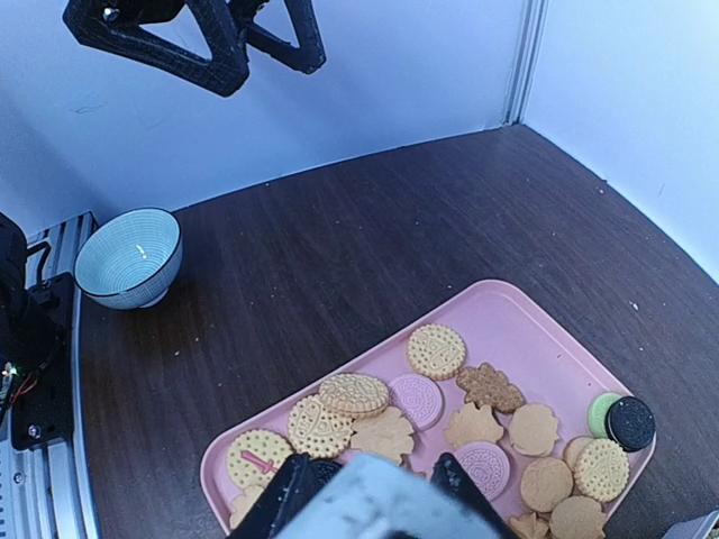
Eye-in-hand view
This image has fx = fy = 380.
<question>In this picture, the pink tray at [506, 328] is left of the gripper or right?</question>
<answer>right</answer>
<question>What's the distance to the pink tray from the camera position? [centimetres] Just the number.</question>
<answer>31.4</answer>
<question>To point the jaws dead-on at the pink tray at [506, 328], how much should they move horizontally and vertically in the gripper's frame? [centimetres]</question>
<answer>right: 12.0; down: 8.9</answer>
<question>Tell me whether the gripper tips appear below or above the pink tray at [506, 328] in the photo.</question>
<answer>below</answer>
